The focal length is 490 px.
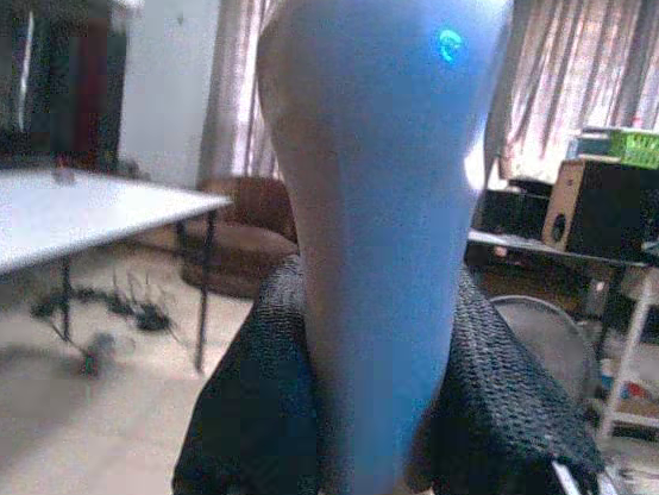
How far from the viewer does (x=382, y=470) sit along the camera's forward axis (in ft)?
0.214

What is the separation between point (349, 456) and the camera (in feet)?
0.211

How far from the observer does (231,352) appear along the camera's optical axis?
0.217 ft

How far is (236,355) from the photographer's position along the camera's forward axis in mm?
65

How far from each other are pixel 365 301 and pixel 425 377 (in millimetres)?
14

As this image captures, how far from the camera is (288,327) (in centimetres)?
6.7

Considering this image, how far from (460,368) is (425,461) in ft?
0.048

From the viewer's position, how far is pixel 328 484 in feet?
0.219

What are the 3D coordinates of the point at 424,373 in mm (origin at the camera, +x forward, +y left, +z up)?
(61, -12, -16)

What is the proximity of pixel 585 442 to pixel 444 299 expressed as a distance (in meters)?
0.023

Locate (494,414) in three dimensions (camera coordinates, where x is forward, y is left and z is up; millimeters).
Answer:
(58, -20, -20)

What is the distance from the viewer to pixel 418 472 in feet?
0.223

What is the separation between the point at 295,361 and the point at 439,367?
1.8cm

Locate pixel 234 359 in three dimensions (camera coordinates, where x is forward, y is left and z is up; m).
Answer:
(0.064, 0.012, -0.015)

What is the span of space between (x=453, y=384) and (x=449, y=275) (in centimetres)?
1.7

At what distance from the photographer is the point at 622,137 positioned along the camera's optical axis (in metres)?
1.448

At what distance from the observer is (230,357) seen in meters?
0.065
